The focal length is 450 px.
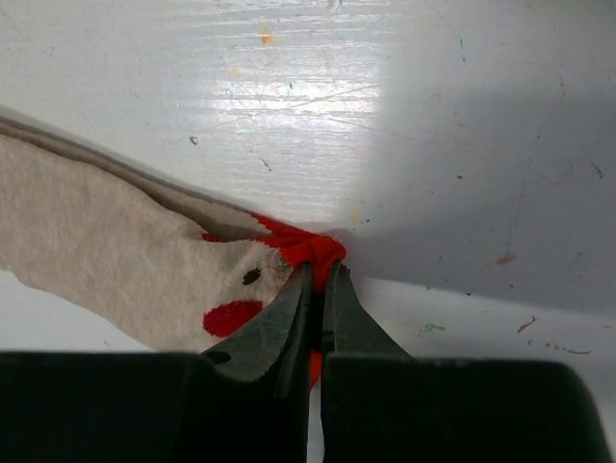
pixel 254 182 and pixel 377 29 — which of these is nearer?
pixel 377 29

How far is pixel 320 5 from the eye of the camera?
10.9 centimetres

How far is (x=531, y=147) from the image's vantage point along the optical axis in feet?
0.362

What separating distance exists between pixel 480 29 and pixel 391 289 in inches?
3.38

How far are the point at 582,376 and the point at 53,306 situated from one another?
0.779ft

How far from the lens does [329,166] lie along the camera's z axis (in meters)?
0.134

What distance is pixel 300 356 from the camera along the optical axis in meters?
0.079

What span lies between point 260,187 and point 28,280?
13.1 centimetres

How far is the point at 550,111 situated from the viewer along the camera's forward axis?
0.342 ft

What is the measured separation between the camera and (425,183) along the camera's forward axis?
0.415 feet

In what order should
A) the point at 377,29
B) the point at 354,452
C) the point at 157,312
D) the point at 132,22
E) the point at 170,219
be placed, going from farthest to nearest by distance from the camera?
the point at 157,312
the point at 170,219
the point at 132,22
the point at 377,29
the point at 354,452

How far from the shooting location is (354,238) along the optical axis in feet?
0.479

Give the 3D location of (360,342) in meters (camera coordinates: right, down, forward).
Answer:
(0.010, 0.020, 0.083)

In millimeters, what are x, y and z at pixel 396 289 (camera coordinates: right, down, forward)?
(30, 20, 152)

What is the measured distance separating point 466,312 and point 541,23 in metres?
0.090

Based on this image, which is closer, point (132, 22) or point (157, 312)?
point (132, 22)

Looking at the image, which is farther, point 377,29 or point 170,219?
point 170,219

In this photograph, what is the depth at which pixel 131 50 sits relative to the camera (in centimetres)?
13.5

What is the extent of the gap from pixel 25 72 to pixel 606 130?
0.175 m

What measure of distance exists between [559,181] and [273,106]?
0.081m

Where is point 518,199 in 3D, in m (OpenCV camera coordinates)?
(0.058, -0.009, 0.120)

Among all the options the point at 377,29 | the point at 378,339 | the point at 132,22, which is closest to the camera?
the point at 378,339

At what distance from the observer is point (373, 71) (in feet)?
0.373
